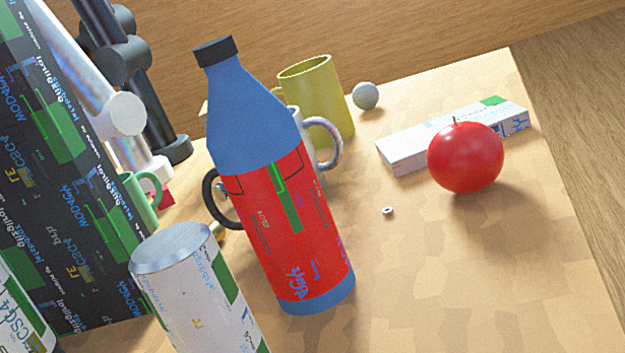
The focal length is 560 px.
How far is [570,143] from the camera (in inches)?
86.68

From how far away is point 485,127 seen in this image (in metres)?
0.516

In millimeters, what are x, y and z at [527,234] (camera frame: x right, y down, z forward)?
(168, 46, 445)

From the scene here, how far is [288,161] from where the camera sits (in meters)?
0.406

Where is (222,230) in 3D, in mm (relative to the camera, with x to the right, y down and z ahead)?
(-102, 61, 627)

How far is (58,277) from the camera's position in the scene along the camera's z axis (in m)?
0.529

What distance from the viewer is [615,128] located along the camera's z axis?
218.7cm

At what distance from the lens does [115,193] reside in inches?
20.78

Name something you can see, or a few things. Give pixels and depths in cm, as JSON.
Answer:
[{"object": "box", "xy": [416, 140], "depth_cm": 64.7}, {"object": "can", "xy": [207, 320], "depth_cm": 32.3}, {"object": "bottle", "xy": [272, 185], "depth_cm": 40.5}, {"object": "mug", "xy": [317, 97], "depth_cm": 77.0}]

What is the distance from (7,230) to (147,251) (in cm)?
26.2

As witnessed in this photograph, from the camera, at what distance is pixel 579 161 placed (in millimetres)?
2054

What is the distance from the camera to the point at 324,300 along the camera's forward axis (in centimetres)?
44.3
